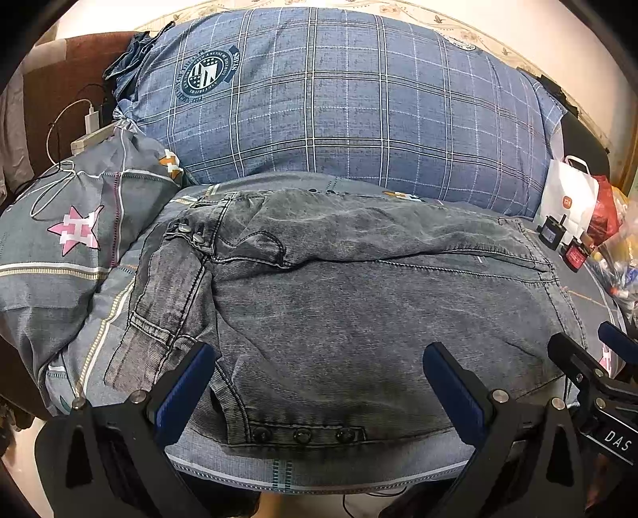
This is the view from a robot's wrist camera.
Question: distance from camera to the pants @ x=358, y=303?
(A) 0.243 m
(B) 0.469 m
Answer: (A)

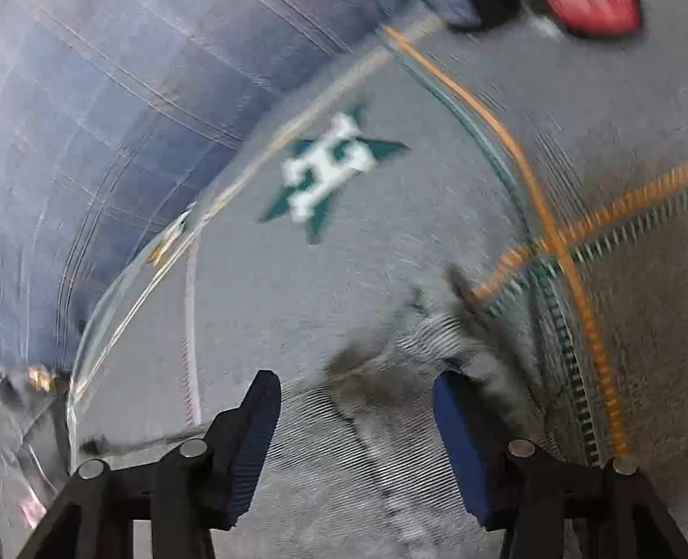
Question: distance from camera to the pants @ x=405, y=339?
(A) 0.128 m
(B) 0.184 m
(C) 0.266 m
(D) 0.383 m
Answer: (A)

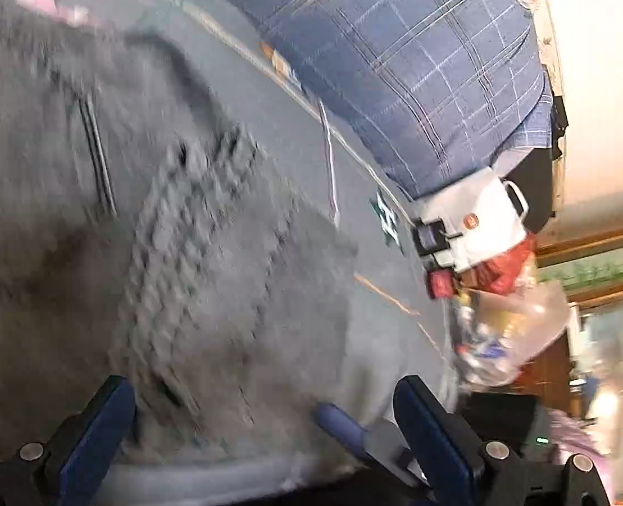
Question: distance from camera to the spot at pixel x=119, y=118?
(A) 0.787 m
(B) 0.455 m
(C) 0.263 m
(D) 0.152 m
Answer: (D)

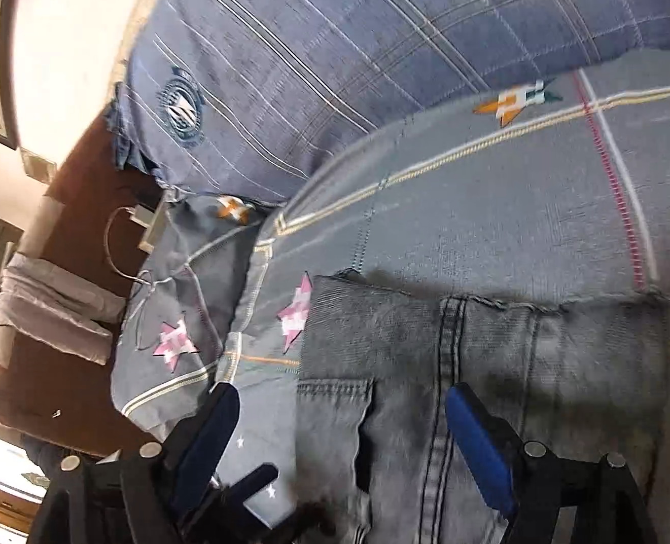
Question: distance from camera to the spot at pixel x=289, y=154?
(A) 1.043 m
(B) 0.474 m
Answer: (B)

